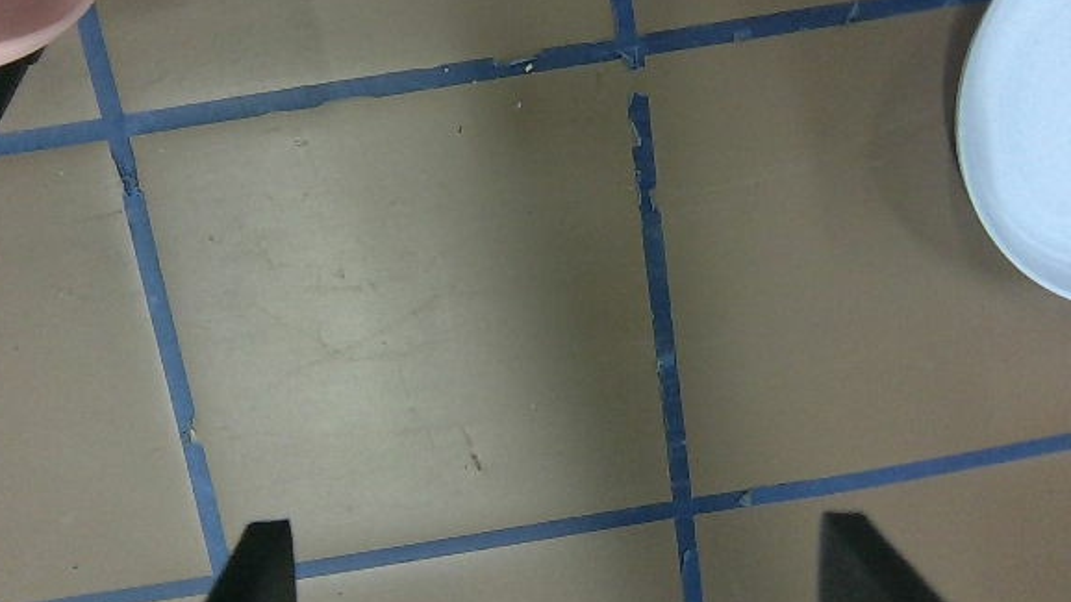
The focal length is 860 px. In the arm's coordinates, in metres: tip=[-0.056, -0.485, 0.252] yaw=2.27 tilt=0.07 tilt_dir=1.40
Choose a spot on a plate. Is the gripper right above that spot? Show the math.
Plate: pixel (1016, 82)
Spot straight below the gripper: (487, 259)
Offset right in the picture ≈ 0.252 m
Offset up in the picture ≈ 0.078 m
Picture right, in the arm's axes = (cos(yaw), sin(yaw)) = (cos(2.27), sin(2.27)) = (-0.644, 0.765)
Picture up, in the arm's axes = (-sin(yaw), cos(yaw)) = (-0.765, -0.644)
Move = offset right * picture right + offset up * picture up = 0.252 * (-0.644, 0.765) + 0.078 * (-0.765, -0.644) = (-0.222, 0.143) m
Target = tip + move = (-0.056, -0.485) + (-0.222, 0.143) = (-0.278, -0.342) m
Length of the move = sqrt((-0.222)^2 + 0.143^2) = 0.264 m
Lined up (within 0.02 m)? 0.264 >= 0.02, so no
